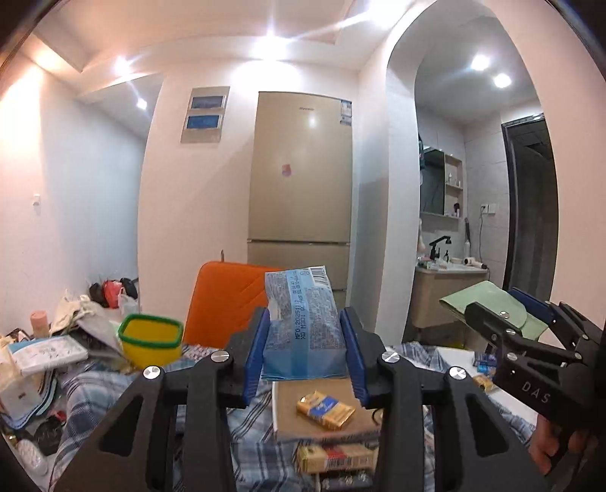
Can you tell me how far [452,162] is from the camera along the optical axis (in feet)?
5.777

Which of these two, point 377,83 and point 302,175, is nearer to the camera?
point 302,175

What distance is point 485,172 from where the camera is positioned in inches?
62.72

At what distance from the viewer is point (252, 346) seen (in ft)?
0.276

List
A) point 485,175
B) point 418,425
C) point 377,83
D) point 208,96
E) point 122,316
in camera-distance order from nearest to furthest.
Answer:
point 418,425 → point 377,83 → point 208,96 → point 485,175 → point 122,316

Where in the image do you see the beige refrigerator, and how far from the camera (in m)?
[301,174], 1.105 m

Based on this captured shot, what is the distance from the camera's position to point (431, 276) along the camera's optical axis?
1.342 meters

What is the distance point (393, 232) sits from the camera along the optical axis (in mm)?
1300

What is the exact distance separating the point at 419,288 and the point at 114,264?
3554mm

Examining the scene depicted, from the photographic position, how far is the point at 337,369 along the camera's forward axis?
0.094m

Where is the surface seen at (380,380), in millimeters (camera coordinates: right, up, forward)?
(27, -44, 68)

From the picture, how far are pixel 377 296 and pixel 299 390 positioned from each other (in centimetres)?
108.4

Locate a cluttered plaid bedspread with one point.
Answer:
(95, 382)

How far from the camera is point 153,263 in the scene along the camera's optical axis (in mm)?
1507

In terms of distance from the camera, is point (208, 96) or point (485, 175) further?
point (485, 175)

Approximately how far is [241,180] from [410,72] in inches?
57.35

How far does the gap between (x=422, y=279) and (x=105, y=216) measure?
3544 millimetres

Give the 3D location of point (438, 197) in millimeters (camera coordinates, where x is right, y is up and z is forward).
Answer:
(1187, 476, 1729)

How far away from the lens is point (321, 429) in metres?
0.289
